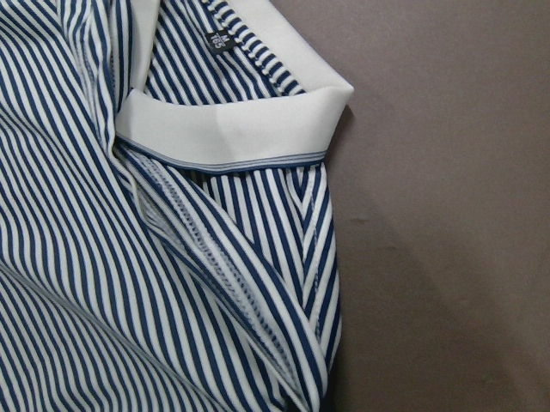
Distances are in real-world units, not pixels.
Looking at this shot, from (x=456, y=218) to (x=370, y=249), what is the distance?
44 mm

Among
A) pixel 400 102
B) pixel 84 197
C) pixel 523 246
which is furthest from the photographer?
pixel 84 197

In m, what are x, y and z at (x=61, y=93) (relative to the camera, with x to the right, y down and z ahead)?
(-0.130, -0.067, 0.240)

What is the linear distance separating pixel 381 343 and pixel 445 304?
0.04 m

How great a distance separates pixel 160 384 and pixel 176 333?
0.03 meters

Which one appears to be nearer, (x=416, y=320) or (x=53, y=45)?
(x=416, y=320)

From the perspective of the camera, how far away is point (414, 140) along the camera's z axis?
0.20 m

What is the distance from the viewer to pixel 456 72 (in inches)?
8.07

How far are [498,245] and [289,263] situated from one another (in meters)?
0.10

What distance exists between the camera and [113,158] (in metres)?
0.22

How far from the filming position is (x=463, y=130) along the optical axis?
0.20 metres

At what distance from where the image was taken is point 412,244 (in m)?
0.20

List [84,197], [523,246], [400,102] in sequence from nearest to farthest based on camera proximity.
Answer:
[523,246], [400,102], [84,197]

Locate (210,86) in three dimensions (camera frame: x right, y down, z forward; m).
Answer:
(-0.036, -0.066, 0.220)

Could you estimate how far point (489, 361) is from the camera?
182 millimetres

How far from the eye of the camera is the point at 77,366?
0.22 m

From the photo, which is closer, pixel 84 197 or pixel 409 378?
pixel 409 378

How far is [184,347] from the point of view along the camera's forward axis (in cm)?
20.1

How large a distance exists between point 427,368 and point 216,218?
12.4cm

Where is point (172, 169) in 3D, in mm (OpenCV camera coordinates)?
(-56, -19, 213)

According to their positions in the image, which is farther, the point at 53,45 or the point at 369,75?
the point at 53,45

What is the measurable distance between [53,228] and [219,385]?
13.1 centimetres

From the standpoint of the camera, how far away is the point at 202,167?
0.21 metres
